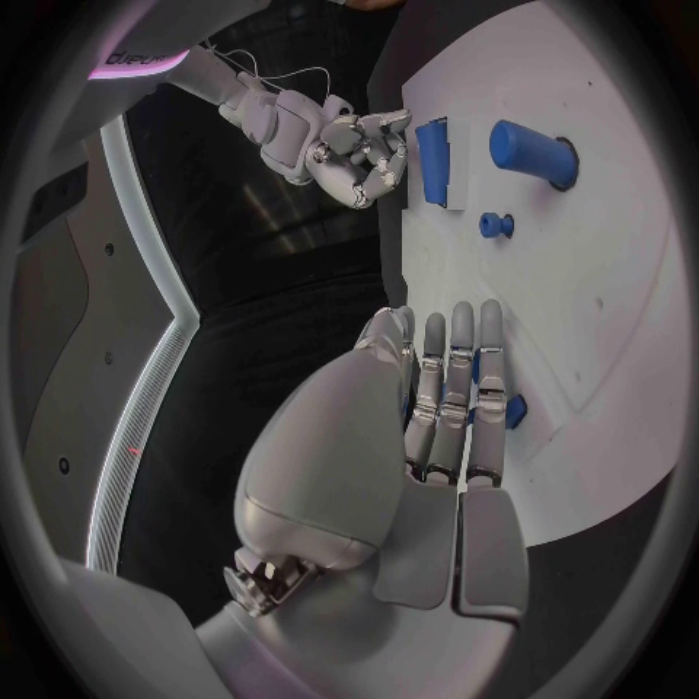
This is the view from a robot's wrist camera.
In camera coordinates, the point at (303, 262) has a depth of 1160 millimeters.
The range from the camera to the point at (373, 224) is 1013 millimeters.
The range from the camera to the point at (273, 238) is 1048 millimeters.
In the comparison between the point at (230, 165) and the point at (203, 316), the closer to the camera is the point at (230, 165).
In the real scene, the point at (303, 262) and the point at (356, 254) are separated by 329 millimeters, point to point.
